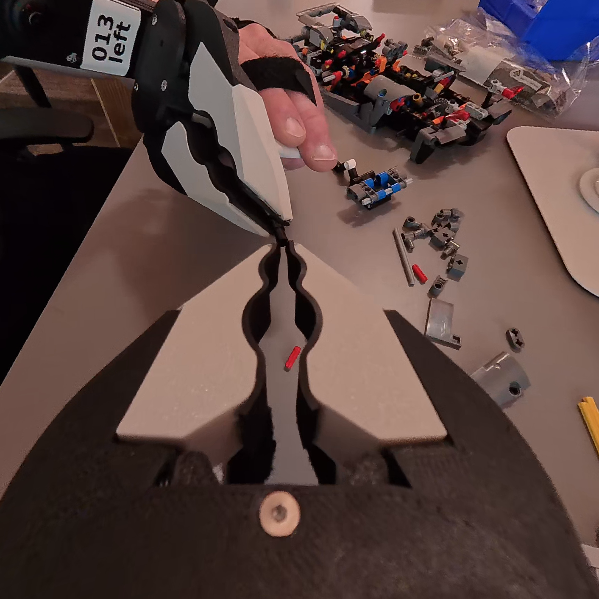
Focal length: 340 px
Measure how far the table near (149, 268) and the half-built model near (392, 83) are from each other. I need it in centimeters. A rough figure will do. 29cm.
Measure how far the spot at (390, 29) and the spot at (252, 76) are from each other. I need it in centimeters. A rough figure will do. 49cm.
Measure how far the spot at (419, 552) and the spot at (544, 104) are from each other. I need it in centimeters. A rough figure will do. 52cm.
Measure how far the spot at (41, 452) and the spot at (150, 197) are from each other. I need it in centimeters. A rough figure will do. 28cm.
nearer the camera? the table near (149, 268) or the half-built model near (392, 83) The table.
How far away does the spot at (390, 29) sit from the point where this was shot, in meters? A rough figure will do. 0.51m.
